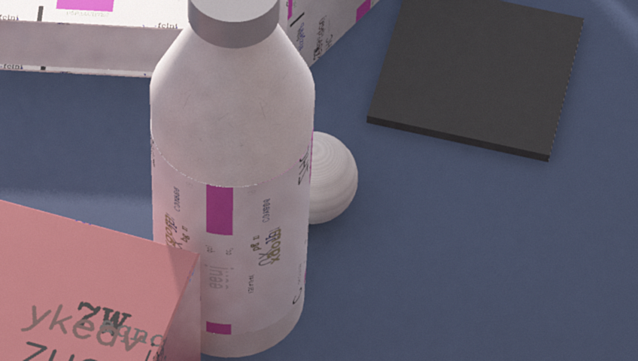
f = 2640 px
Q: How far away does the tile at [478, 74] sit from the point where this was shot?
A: 1045 millimetres
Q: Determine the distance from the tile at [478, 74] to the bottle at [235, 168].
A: 196 millimetres
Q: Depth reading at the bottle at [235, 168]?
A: 876 millimetres
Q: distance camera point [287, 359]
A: 966 millimetres
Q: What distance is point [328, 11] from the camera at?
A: 1036 millimetres
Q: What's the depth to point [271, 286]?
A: 937 millimetres
